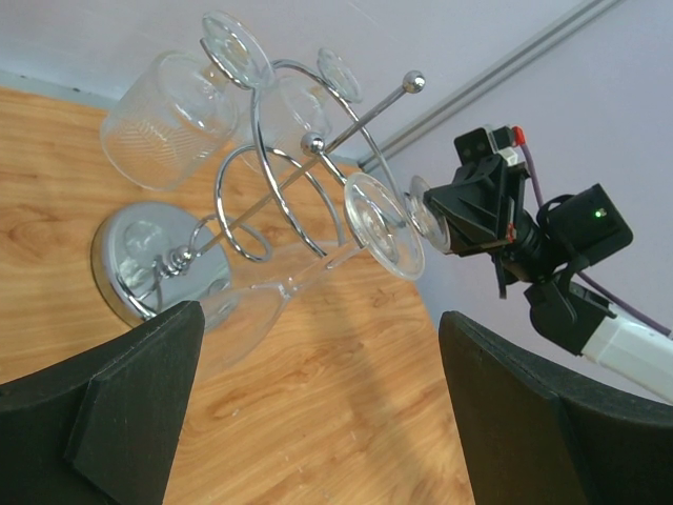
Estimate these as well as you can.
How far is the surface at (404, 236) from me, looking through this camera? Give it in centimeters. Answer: 27.3 cm
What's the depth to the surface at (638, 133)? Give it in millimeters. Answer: 748 mm
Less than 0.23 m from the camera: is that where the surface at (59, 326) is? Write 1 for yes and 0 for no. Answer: 0
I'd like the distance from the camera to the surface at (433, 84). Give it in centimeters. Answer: 82.9 cm
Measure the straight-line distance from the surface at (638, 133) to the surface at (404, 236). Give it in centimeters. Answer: 67.9 cm
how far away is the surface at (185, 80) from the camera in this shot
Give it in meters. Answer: 0.278 m
